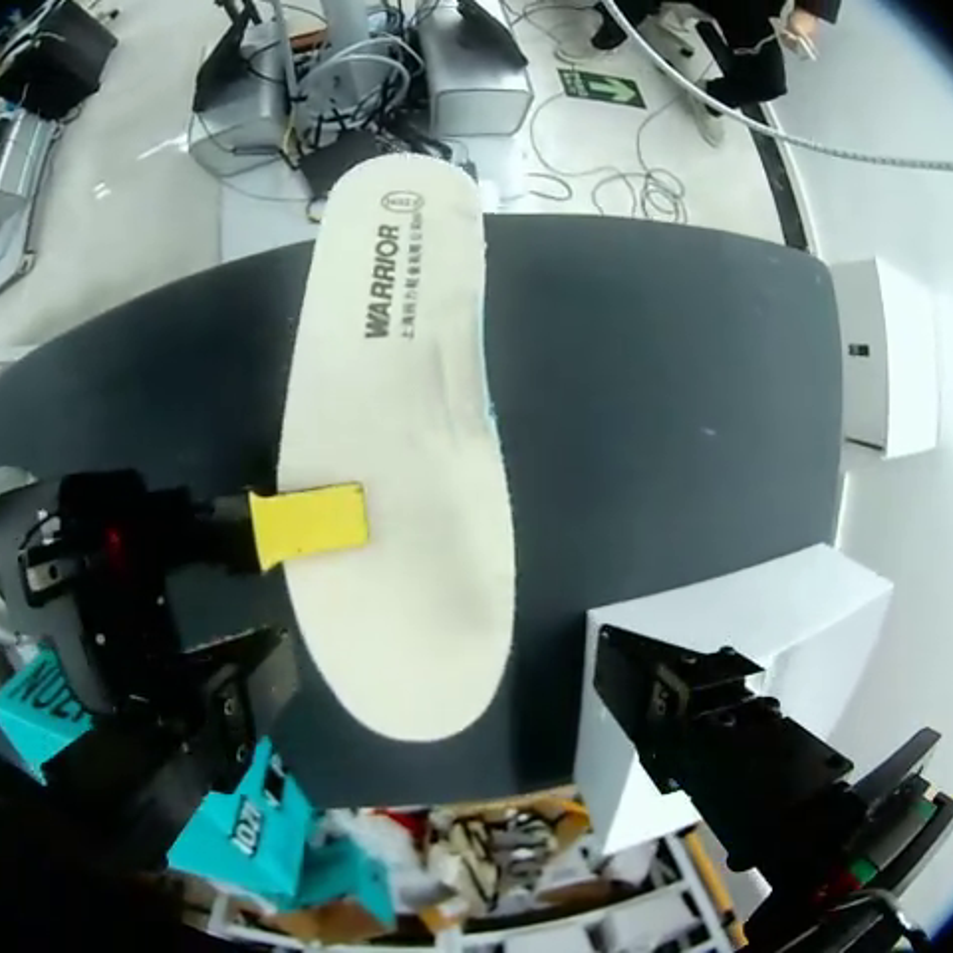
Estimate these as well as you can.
- the insole located at (402, 457) span across: 0.079 metres
- distance camera to the insole located at (402, 457): 0.144 metres
